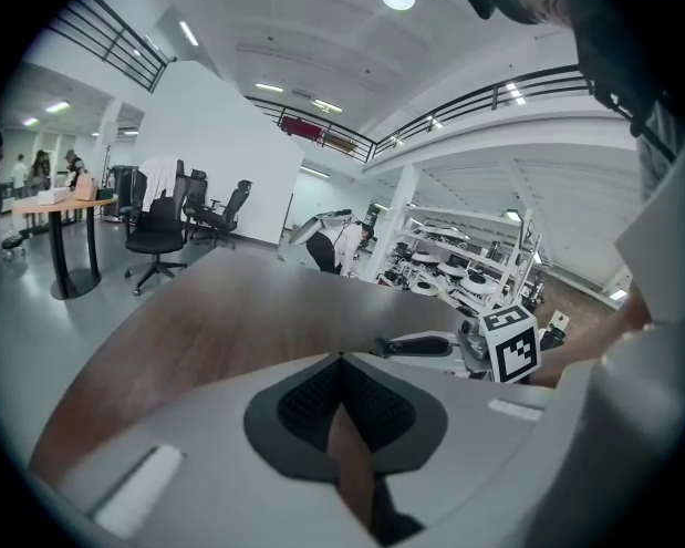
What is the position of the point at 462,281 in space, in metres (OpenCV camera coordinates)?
(1.184, 0.081, 1.461)

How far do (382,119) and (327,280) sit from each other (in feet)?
21.279

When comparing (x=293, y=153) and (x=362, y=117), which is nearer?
(x=293, y=153)

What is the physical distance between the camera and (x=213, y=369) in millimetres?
164

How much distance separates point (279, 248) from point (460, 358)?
3.560m

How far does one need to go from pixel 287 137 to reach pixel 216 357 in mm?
3682

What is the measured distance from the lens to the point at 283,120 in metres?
3.485

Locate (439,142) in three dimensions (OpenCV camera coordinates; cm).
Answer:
(140.4, -188.0, 182.1)

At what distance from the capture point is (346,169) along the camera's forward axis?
438.5cm

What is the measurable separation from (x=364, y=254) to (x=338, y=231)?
440.6 centimetres

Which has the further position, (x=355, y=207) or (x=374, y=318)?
(x=355, y=207)

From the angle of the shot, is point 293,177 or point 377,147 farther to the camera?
point 377,147

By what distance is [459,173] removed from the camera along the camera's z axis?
7.684 ft

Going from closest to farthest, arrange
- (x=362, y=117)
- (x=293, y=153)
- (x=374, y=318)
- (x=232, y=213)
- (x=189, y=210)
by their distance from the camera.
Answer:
(x=374, y=318), (x=189, y=210), (x=232, y=213), (x=293, y=153), (x=362, y=117)

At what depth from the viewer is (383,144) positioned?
4.053m

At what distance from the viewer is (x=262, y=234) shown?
3.140m

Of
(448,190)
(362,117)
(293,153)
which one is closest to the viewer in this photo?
(293,153)

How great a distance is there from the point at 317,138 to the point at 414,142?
10.181 feet

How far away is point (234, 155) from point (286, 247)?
215.1cm

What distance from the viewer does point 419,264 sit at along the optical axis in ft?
7.029

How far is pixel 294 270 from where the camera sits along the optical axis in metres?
0.575

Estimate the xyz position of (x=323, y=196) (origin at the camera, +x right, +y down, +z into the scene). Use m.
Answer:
(-0.616, -2.561, 5.193)

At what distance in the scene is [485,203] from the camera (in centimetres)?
286.0
